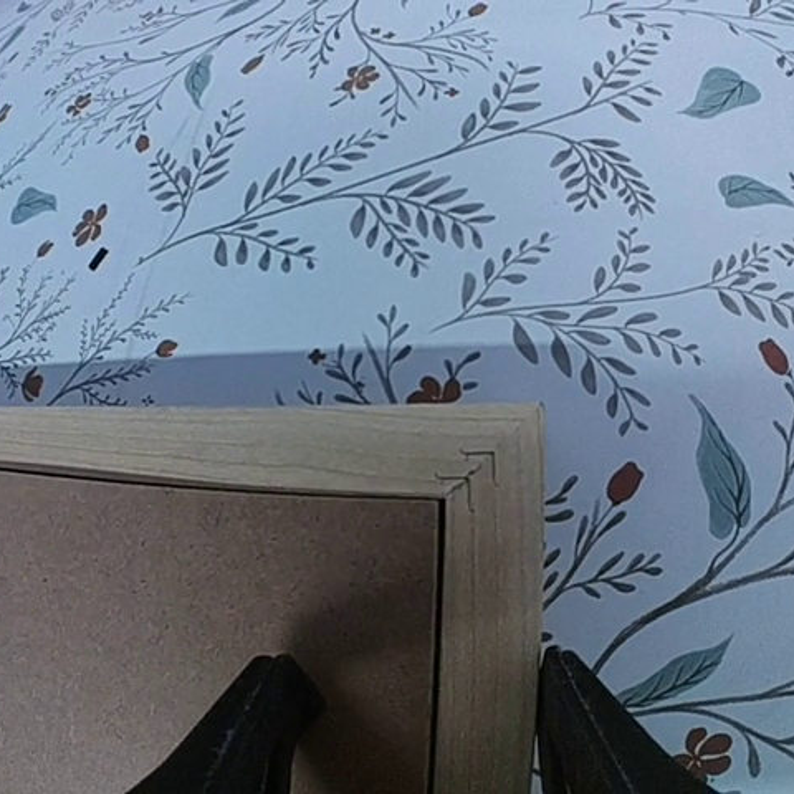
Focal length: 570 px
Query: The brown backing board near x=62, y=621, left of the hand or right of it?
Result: It's left for the brown backing board near x=62, y=621.
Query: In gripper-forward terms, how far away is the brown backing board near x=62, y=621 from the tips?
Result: Approx. 0.017 meters.
